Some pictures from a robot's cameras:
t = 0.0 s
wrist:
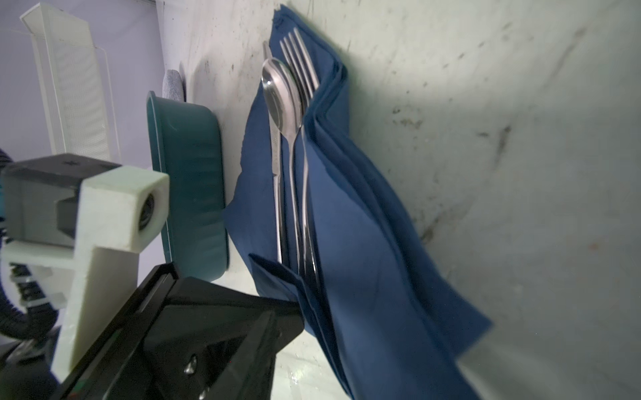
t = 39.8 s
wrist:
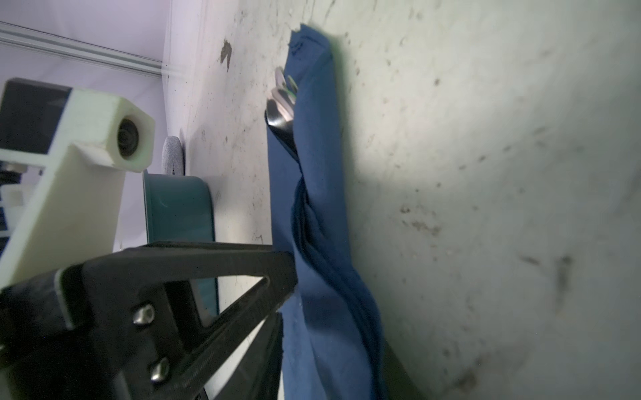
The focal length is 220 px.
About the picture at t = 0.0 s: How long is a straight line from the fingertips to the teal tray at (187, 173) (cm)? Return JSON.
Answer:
{"result_cm": 22}
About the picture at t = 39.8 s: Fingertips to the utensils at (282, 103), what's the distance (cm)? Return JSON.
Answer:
{"result_cm": 9}
